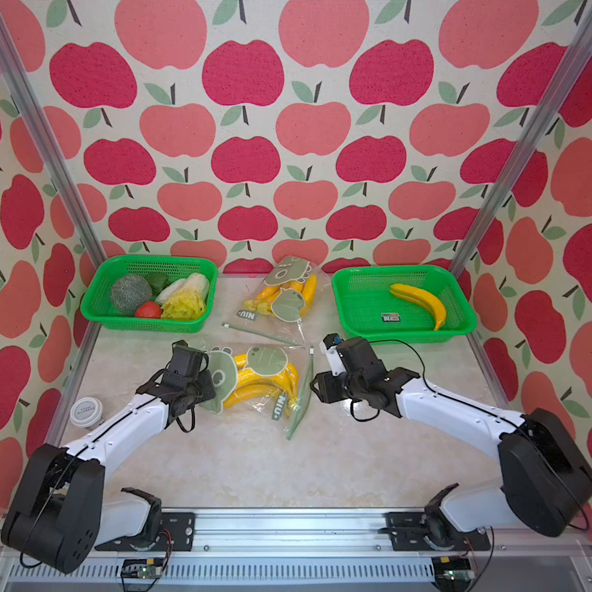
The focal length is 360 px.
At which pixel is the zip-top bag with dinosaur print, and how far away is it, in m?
(259, 378), 0.884 m
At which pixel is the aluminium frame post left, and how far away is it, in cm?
(59, 162), 94.2 cm
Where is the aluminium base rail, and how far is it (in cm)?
(195, 552), 105.3 cm
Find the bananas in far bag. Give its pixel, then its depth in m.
(262, 303), 1.089 m
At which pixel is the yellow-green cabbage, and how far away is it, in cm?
(184, 299), 102.8 cm
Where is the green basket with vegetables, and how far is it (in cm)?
(147, 292), 108.0 cm
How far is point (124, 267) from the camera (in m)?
1.175
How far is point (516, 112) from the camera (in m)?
0.870
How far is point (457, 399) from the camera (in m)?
0.549
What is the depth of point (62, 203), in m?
1.019
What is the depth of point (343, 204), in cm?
108.4
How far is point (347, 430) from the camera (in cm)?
89.2
